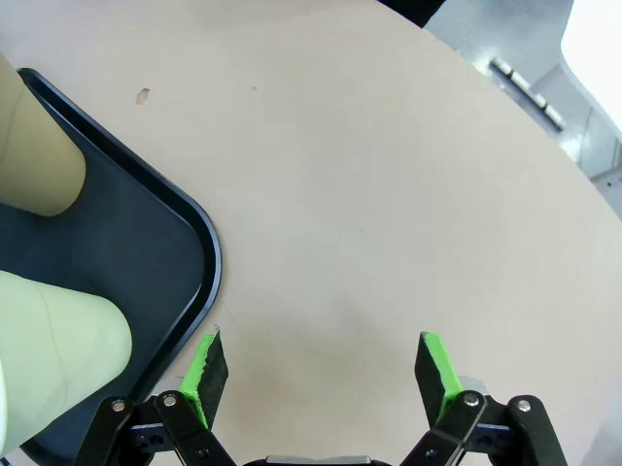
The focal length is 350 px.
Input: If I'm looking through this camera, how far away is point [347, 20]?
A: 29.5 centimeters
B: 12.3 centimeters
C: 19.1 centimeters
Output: A
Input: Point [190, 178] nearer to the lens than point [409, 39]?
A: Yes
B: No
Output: A
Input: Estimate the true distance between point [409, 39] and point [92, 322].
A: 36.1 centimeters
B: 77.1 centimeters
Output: A
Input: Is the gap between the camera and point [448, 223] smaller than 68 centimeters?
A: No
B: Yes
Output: B
